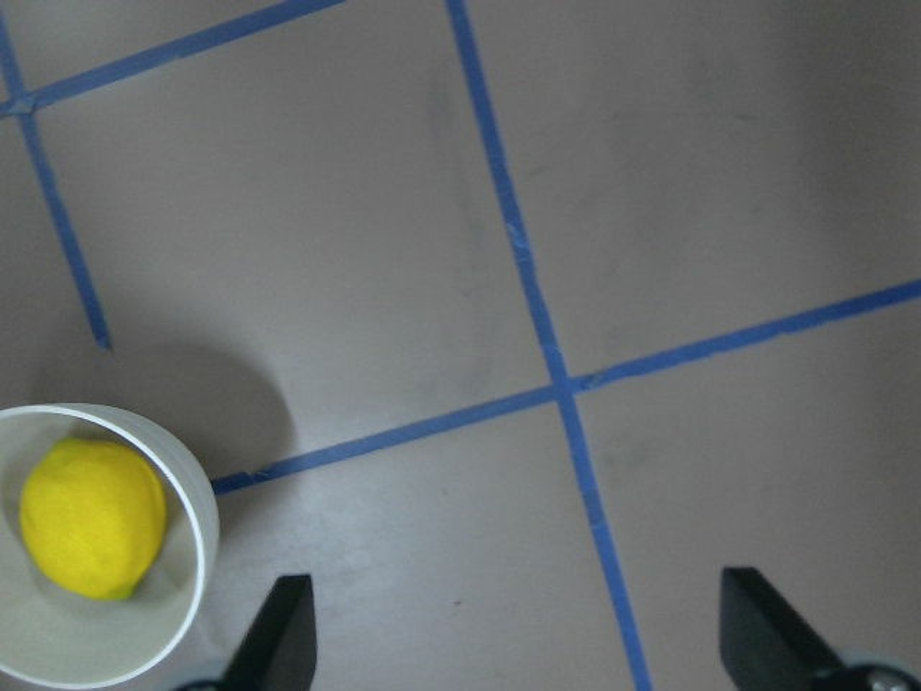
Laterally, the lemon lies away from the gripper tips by 0.201 metres to the left.
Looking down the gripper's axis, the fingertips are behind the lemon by 0.176 metres.
